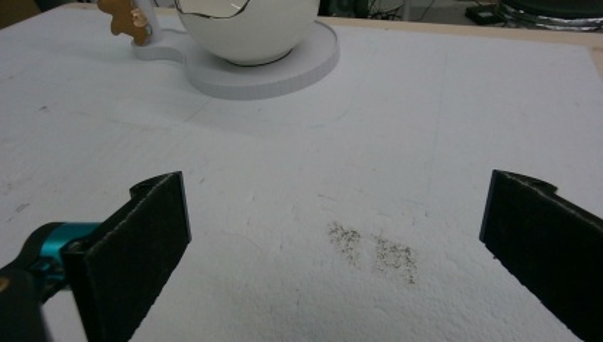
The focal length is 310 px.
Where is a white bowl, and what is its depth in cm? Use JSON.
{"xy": [249, 32], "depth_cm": 25.4}
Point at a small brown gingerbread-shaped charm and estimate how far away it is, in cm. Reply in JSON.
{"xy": [128, 22], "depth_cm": 34.1}
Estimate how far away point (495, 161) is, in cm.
20.8
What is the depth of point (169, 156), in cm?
24.1
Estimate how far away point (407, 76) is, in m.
0.292
